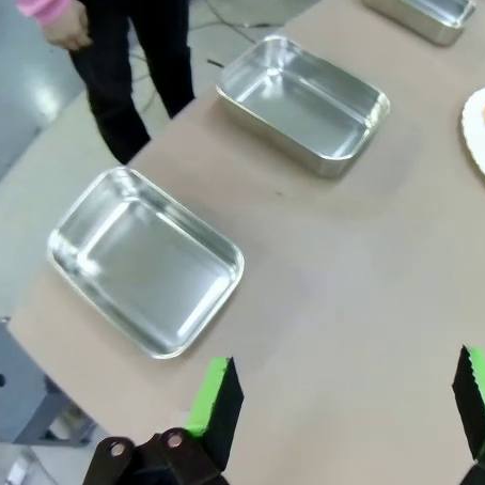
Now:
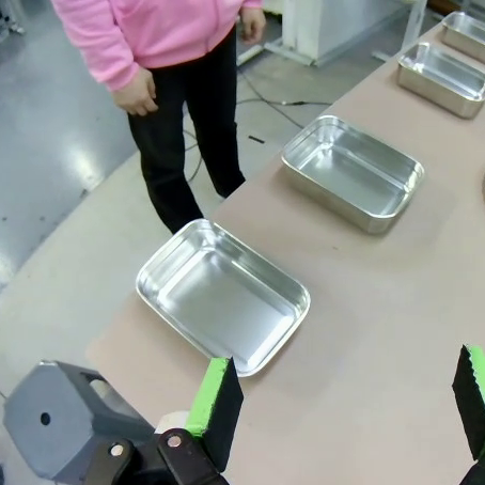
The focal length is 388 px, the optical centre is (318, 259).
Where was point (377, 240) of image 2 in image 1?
[331, 184]
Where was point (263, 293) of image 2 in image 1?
[194, 250]
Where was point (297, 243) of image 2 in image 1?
[235, 188]
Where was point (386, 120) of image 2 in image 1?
[348, 43]
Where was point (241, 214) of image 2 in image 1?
[171, 155]
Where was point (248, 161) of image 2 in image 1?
[206, 88]
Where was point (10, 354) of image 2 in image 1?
out of view
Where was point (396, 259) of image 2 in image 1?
[353, 207]
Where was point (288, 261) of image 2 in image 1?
[224, 210]
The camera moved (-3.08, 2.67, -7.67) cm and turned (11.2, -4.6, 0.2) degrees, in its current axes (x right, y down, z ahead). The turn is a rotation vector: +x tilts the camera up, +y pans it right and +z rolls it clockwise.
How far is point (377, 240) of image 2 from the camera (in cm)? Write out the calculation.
Same point in image 1: (331, 184)
Lens distortion: small
Without the rotation = (331, 184) rotated by (-11.2, 4.6, -0.2) degrees = (362, 260)
Parallax in y = 260 - 240 = 20 px
Pixels from centre = 260 - 259 = 1 px
Depth = (focal length × move down - pixels from centre × move ahead) / parallax = (388 × 2.67 - 1 × (-7.67)) / 20 = (1035.96 - (-7.67)) / 20 = 1043.63 / 20 = 52.2 cm
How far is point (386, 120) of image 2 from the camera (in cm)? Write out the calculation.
Same point in image 1: (348, 43)
Lens distortion: too large to triangulate
Estimated depth ≈ 64.8 cm
